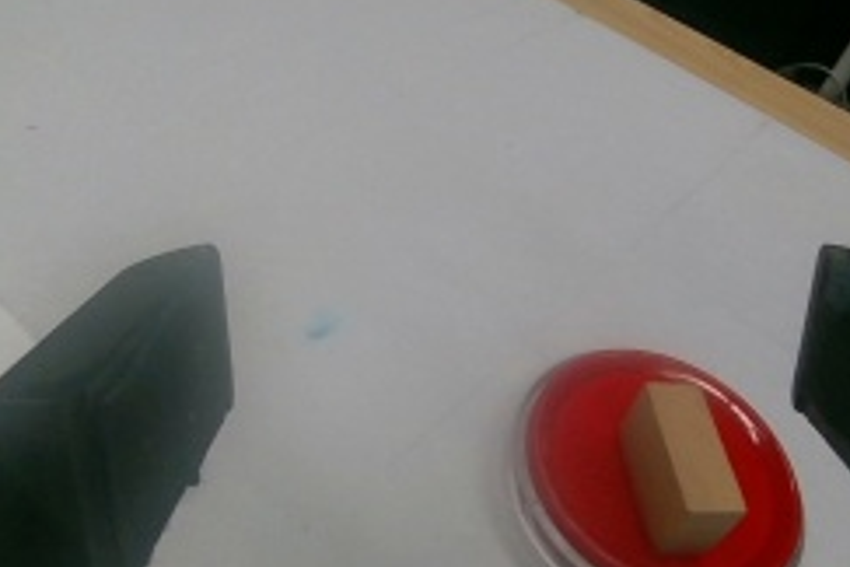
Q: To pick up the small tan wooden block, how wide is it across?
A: 2.5 centimetres
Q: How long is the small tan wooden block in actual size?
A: 3.8 centimetres
